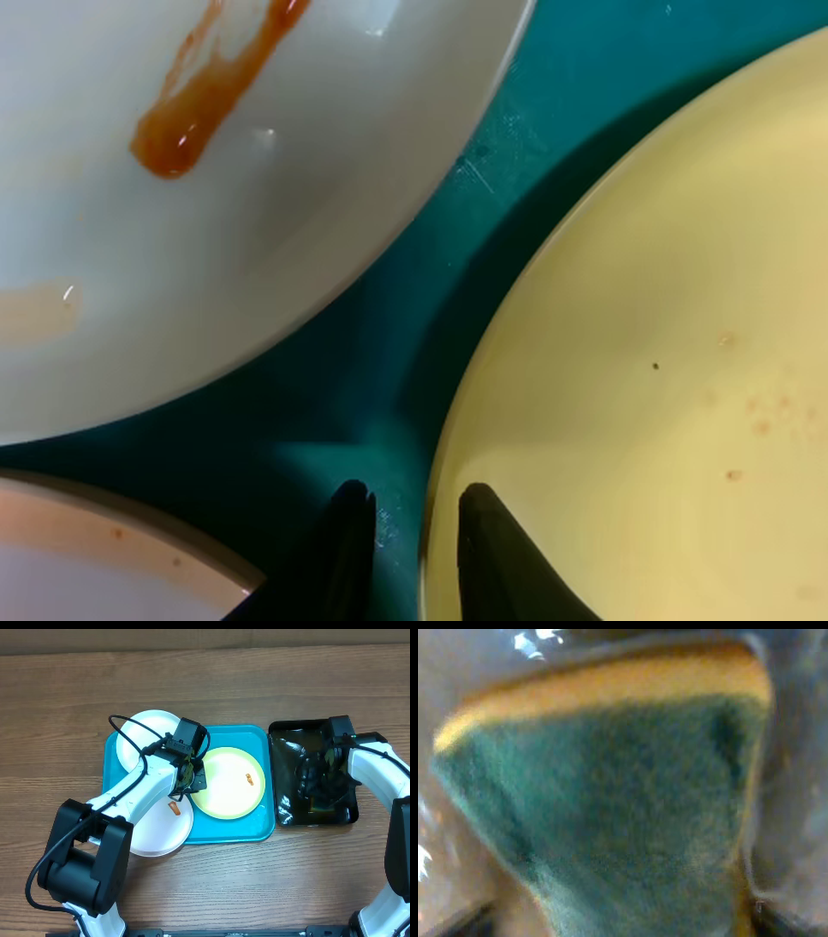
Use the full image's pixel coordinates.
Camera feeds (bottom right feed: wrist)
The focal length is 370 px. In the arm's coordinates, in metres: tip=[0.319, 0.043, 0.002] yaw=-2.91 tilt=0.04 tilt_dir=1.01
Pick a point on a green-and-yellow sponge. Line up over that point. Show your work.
Green-and-yellow sponge: at (603, 808)
Where the gripper would land: (623, 920)
Error right in the image ≈ -0.005 m
Error up in the image ≈ 0.032 m
Image right, in the arm's axes = (cos(yaw), sin(yaw)) = (cos(-2.91), sin(-2.91)) = (-0.973, -0.230)
Image up, in the arm's axes = (-sin(yaw), cos(yaw)) = (0.230, -0.973)
Move = error right × image right + error up × image up = -0.005 × (-0.973, -0.230) + 0.032 × (0.230, -0.973) = (0.012, -0.030) m
Goal = tip + move = (0.319, 0.043) + (0.012, -0.030) = (0.331, 0.013) m
Distance to move = √(0.012² + (-0.030)²) = 0.032 m
Lined up before moving (within 0.02 m)? 0.032 ≥ 0.02, so no
